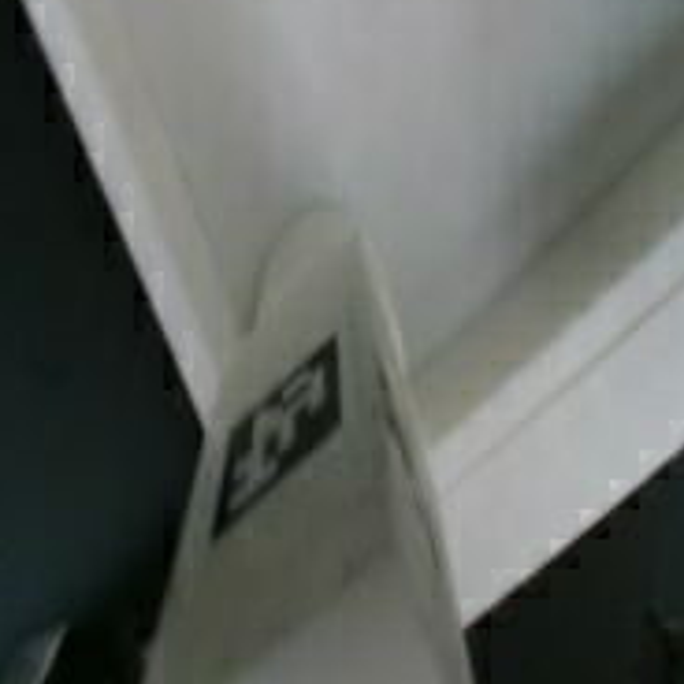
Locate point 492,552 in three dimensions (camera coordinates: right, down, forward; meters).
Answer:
(0.035, 0.027, 0.135)

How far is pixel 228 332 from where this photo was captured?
0.141 m

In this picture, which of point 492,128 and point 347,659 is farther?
point 492,128

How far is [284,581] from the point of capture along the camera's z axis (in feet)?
0.206

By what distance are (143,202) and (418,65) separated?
0.214 ft

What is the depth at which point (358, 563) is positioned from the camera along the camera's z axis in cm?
5.7

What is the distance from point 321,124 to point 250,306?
0.031 meters

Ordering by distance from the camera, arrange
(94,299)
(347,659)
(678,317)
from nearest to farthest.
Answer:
(347,659) < (678,317) < (94,299)

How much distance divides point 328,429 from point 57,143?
0.097 meters

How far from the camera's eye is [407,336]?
152 mm

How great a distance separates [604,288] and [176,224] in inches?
3.63

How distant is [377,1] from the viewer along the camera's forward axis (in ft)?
0.446

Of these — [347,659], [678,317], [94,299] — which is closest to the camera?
[347,659]

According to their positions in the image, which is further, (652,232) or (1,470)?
(1,470)

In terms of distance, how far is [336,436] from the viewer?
0.245 ft

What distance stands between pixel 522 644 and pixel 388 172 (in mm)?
90

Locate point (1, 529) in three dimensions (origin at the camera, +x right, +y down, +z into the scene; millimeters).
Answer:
(-91, 28, 159)

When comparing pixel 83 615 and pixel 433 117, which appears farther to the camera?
pixel 83 615

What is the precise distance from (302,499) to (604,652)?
5.49 inches

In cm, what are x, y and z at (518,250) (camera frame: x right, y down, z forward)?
(4.5, -1.3, 14.9)

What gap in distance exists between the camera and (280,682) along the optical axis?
0.191 feet

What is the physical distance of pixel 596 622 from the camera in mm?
173

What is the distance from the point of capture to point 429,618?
0.061 m
